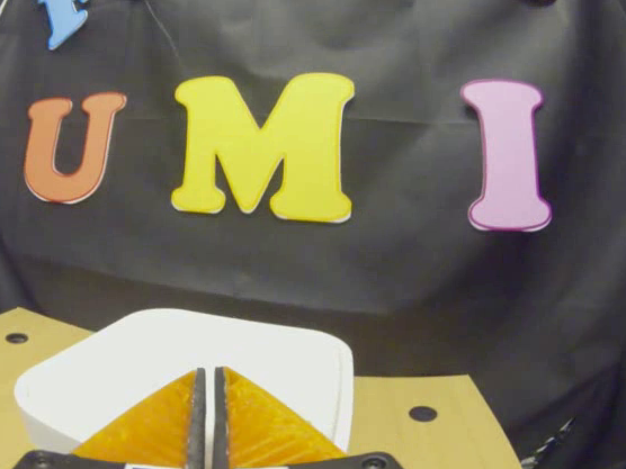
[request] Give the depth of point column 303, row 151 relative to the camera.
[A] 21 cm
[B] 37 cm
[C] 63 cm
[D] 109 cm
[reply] [C]
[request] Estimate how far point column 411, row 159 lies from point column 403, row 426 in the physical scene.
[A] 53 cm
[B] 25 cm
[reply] [A]
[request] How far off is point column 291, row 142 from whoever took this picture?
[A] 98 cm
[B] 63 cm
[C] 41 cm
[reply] [B]
